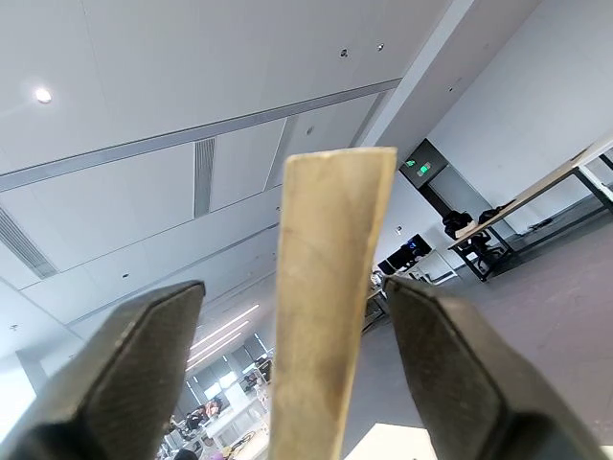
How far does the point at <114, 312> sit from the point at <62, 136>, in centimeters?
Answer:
183.0 centimeters.
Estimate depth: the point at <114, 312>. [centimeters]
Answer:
7.1 centimeters.
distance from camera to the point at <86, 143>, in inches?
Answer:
58.9 inches.
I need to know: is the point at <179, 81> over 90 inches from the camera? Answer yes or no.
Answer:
No.
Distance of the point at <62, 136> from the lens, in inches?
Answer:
55.2 inches.
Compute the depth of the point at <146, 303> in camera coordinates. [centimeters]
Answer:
7.2 centimeters.
